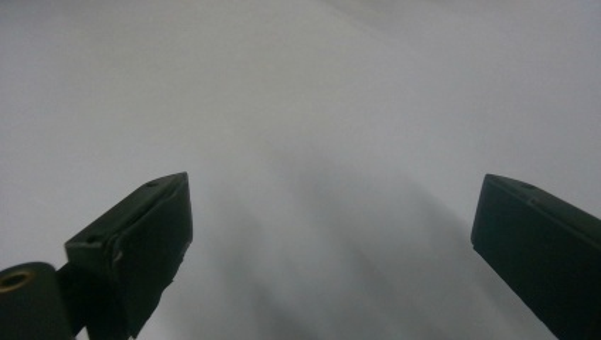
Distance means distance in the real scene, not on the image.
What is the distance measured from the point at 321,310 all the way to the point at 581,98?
0.197 m

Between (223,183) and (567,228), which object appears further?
(223,183)

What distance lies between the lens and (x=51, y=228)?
0.465ft

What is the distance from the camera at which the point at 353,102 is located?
18.2cm

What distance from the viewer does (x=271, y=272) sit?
13.0 cm

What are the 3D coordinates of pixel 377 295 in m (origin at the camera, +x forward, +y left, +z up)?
(0.125, -0.032, -0.051)

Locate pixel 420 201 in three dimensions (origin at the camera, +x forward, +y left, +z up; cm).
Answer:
(14.7, -5.8, -1.5)

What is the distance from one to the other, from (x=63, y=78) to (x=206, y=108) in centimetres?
10.1

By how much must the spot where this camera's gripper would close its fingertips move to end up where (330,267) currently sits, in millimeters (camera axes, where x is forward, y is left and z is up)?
(19, -5, -33)

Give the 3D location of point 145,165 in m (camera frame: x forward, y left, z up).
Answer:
(0.160, 0.080, 0.003)

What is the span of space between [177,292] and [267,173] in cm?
6.7

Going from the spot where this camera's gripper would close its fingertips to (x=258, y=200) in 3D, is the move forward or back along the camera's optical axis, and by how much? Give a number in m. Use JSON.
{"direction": "forward", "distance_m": 0.036}

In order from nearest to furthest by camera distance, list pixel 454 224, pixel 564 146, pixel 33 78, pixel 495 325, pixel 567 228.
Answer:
pixel 567 228 < pixel 495 325 < pixel 454 224 < pixel 564 146 < pixel 33 78

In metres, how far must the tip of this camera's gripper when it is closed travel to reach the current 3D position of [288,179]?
0.045

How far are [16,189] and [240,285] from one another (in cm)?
12.6

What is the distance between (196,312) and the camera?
0.123 m

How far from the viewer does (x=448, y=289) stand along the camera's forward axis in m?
0.126

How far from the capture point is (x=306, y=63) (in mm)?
200

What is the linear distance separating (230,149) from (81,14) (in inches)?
7.14

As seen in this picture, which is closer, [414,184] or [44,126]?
[414,184]

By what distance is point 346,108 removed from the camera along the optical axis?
0.179 m

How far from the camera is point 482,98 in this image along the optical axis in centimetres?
18.2

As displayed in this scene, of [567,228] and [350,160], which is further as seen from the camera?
[350,160]

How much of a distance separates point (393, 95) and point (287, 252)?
0.371 ft

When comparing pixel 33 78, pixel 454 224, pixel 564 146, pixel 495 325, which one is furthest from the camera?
pixel 33 78

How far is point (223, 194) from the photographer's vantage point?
15.0 centimetres

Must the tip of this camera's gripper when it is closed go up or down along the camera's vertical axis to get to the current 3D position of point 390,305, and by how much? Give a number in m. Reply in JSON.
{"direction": "down", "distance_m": 0.046}
